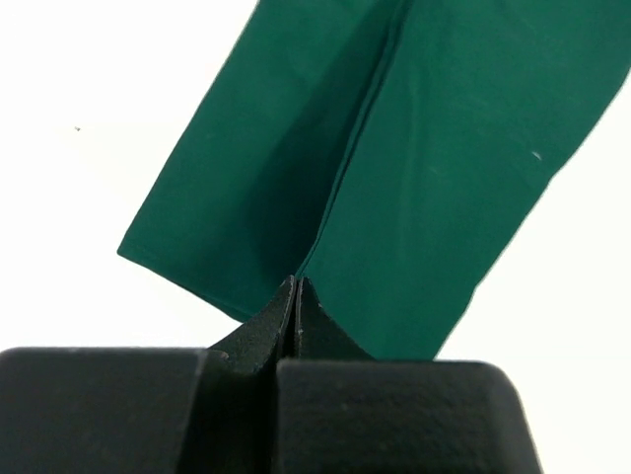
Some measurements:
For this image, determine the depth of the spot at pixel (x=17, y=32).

21 cm

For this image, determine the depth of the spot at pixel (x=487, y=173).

26 cm

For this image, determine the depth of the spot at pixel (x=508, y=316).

29 cm

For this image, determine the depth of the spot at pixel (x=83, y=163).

23 cm

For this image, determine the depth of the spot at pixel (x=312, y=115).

24 cm

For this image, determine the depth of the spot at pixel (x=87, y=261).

23 cm

